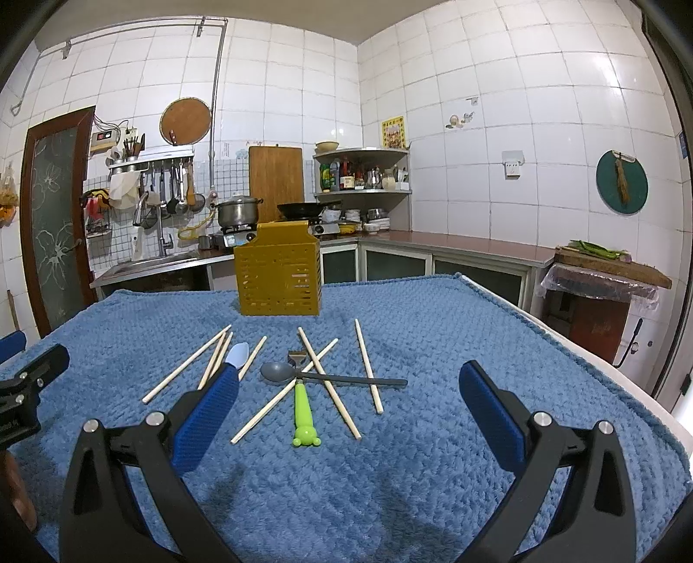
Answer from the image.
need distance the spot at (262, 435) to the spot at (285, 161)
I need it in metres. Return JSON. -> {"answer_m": 1.98}
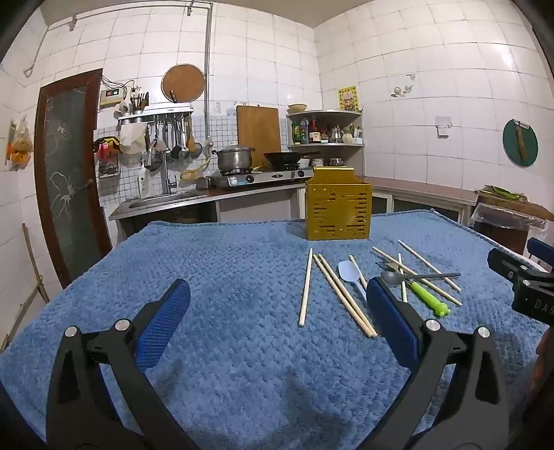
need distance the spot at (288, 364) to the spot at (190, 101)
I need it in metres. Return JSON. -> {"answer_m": 1.81}
